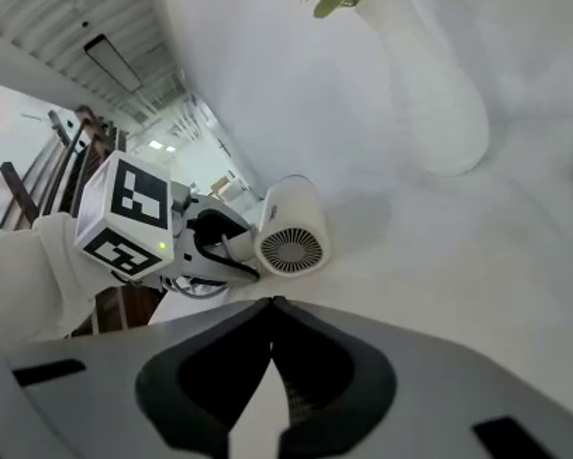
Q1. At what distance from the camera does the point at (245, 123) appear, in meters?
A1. About 1.301 meters

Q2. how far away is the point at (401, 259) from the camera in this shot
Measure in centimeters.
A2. About 17.0 centimeters

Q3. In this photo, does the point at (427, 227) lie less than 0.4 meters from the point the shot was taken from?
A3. Yes

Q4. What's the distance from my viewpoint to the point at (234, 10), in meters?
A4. About 0.472 meters

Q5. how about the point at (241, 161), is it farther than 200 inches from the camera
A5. No

